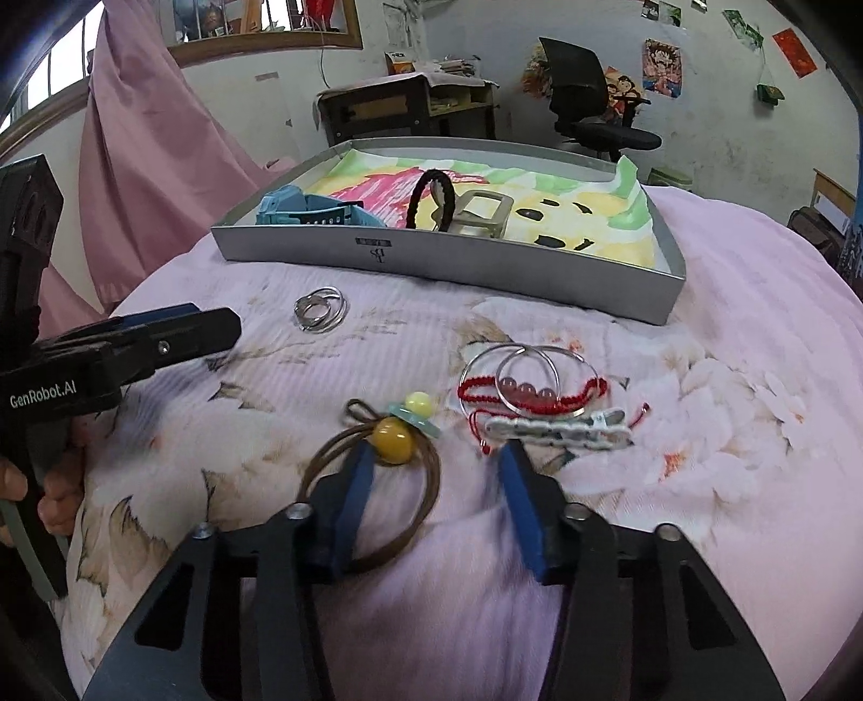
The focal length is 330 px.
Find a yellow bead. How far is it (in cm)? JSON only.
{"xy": [391, 439], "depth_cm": 11.3}
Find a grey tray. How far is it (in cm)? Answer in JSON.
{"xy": [511, 266], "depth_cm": 16.7}
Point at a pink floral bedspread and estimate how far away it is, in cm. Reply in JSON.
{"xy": [420, 626], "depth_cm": 6.7}
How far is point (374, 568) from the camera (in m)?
0.09
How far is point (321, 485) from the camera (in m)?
0.09
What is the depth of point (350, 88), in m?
0.76
